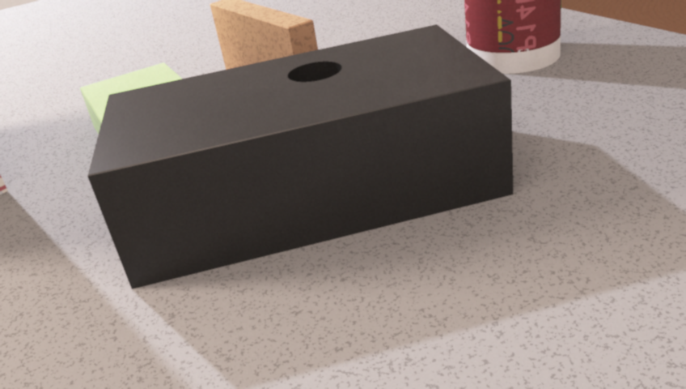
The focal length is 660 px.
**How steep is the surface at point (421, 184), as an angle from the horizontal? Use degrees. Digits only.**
90

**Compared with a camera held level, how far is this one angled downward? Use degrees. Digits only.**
30

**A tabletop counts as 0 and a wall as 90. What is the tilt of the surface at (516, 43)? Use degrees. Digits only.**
90

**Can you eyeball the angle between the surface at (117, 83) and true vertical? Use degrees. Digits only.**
90

